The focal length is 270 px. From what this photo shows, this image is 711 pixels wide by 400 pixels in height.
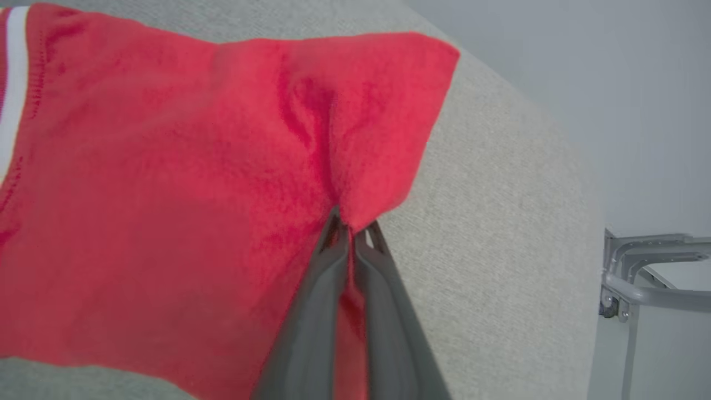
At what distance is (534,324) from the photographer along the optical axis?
0.22 meters

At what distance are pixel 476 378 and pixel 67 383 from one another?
0.789 feet

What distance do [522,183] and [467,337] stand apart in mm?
140

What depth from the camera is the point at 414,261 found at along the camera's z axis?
0.626 ft

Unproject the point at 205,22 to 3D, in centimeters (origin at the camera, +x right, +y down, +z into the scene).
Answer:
(-9.1, -10.6, 16.5)

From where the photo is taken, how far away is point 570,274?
0.24m

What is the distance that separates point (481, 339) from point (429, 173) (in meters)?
0.13

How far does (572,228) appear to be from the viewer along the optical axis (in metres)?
0.23

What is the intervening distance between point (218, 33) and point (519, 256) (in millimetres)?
279

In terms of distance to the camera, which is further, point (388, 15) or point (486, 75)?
point (486, 75)

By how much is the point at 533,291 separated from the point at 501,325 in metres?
0.04

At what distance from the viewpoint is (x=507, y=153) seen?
252 millimetres

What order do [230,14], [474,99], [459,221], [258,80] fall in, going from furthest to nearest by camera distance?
[474,99] > [459,221] > [230,14] > [258,80]

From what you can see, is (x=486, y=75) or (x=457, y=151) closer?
(x=457, y=151)

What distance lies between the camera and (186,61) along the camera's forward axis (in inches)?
5.84

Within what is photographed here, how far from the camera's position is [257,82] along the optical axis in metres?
0.15

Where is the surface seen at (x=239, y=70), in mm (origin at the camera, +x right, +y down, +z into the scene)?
(-62, -67, 146)

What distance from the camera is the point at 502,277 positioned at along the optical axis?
0.22 meters

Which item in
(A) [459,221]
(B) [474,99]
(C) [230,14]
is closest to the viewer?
(C) [230,14]

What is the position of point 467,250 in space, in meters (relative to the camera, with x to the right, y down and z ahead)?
(0.089, 0.043, 0.212)

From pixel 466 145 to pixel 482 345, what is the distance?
0.16 m

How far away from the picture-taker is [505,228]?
0.759 ft
